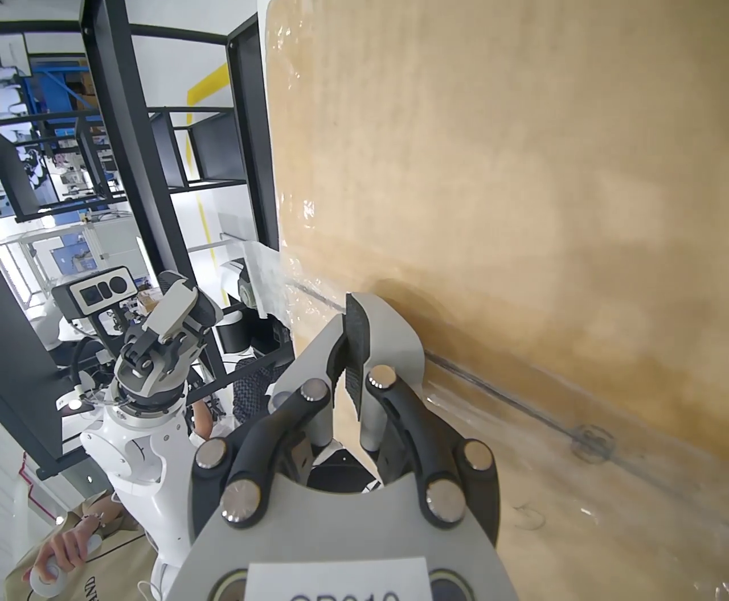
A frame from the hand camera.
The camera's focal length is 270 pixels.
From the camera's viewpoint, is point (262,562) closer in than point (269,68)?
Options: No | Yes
Yes
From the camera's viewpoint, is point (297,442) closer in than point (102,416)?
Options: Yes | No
Yes
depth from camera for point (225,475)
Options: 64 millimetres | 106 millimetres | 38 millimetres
64 millimetres
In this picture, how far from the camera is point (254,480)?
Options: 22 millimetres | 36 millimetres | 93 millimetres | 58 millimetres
58 millimetres
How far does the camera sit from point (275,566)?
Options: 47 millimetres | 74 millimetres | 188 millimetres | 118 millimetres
47 millimetres
